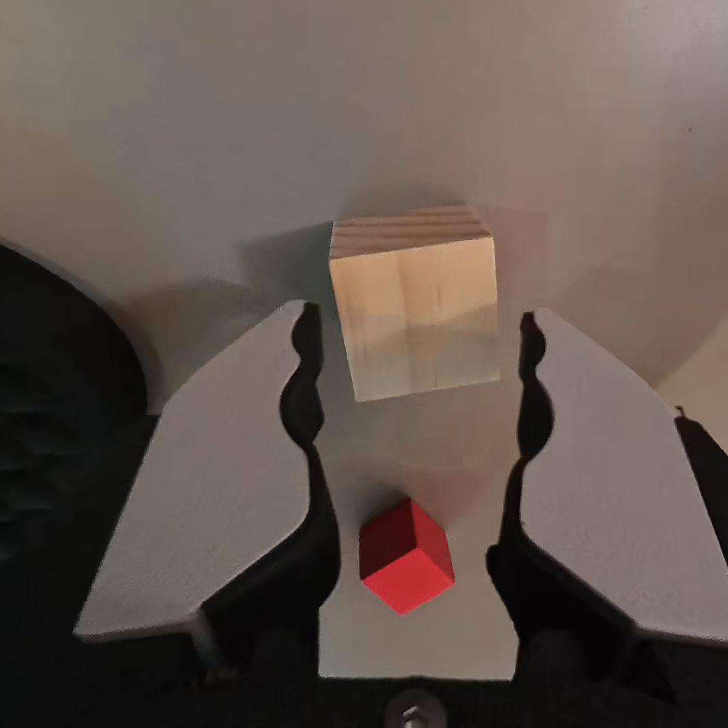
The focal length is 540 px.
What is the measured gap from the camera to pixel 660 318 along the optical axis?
173 mm

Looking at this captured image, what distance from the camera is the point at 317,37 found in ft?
0.444

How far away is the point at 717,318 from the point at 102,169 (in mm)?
195

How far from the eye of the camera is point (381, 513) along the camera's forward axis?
212 mm

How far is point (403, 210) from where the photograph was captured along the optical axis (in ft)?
0.512

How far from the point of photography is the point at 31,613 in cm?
6.7

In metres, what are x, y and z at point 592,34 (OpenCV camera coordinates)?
(0.061, -0.087, 0.133)

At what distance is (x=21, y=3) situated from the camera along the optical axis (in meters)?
0.133

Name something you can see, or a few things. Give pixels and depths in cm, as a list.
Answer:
- small wooden cube (415, 299): 12.8 cm

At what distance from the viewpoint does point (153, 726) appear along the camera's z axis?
2.06 inches

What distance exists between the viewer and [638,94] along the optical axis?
140mm

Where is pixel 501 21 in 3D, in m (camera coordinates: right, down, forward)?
(0.036, -0.088, 0.133)
